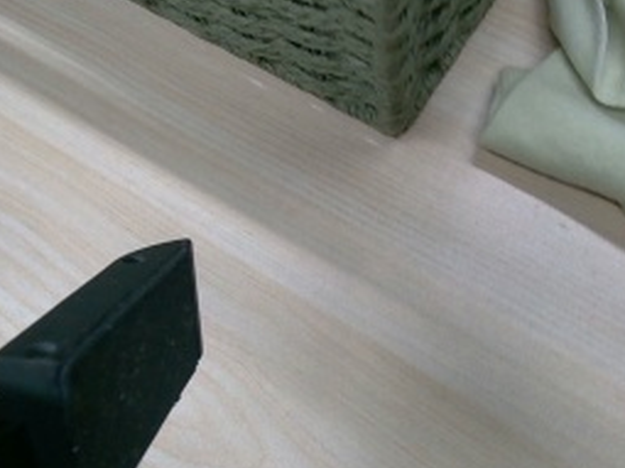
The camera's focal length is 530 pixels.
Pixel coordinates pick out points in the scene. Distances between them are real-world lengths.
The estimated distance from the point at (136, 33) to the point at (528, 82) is 15 cm.
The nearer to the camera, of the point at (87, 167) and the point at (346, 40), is the point at (346, 40).
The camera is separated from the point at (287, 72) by 19 cm.
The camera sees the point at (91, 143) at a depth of 21 cm.
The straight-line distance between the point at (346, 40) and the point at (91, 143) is 11 cm.
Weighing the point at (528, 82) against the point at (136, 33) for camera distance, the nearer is the point at (528, 82).
